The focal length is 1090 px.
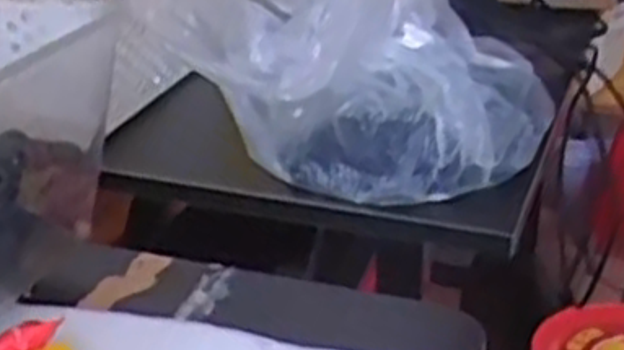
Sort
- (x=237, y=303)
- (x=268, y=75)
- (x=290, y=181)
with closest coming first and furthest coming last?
(x=237, y=303)
(x=268, y=75)
(x=290, y=181)

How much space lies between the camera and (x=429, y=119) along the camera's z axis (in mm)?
694

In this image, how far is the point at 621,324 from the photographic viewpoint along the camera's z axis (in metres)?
1.424

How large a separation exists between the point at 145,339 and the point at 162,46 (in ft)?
0.645

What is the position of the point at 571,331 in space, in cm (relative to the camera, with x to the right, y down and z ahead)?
(33.0, 19.9, 140.5)

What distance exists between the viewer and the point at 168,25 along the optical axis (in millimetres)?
662

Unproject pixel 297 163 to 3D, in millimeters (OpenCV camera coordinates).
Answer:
(-10, -8, 734)

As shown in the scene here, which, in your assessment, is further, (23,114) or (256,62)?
(23,114)

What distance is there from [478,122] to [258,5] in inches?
6.35

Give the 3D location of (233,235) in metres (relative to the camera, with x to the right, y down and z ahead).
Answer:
(-0.066, 0.051, 0.916)

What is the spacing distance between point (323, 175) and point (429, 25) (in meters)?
0.123

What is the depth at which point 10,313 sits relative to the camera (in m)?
0.568

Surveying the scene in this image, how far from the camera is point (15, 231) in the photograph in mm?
537

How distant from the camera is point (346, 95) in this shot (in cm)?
69.6

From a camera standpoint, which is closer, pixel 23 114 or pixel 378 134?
pixel 378 134

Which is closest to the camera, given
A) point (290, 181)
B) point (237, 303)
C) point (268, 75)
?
point (237, 303)

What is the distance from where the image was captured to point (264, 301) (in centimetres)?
61.3

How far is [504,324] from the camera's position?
1517mm

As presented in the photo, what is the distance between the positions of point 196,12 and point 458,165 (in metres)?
0.193

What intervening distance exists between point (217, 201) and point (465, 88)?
0.595ft

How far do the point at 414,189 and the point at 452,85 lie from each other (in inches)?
2.81

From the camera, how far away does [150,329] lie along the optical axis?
535 millimetres
